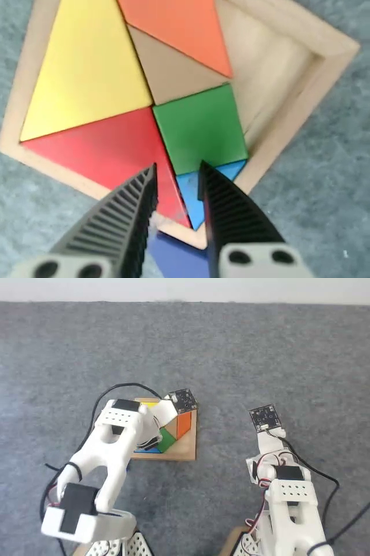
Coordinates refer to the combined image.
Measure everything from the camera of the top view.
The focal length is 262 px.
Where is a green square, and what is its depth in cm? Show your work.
Pixel: (199, 128)
Edge pixels: (164, 140), (239, 120)
Size in the image = sqrt((239 - 164)^2 + (140 - 120)^2) = 78 px
True size: about 3.4 cm
Depth = focal length * true size / size in the image = 262 * 3.4 / 78 = 11.4 cm
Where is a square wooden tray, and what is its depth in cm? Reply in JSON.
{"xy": [315, 86], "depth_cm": 10.7}
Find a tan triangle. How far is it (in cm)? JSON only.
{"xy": [170, 72], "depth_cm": 10.5}
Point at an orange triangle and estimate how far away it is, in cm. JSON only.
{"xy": [178, 26], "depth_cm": 9.8}
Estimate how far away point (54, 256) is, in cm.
7.2
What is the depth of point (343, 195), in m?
0.128
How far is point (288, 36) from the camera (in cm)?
9.9
